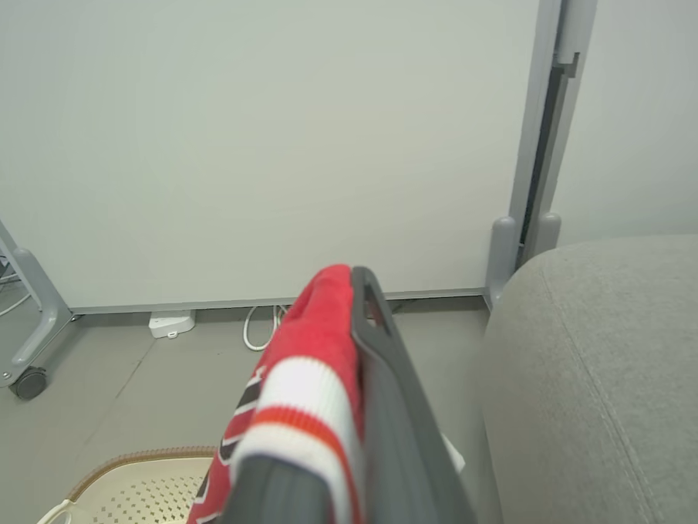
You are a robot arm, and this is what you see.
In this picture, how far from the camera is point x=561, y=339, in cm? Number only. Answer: 32.2
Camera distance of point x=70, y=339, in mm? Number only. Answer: 861
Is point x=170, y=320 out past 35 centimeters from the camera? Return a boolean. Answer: True
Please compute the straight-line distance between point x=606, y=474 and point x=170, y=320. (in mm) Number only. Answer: 828
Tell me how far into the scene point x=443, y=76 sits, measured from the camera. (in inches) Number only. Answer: 21.0
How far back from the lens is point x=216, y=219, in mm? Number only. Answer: 686
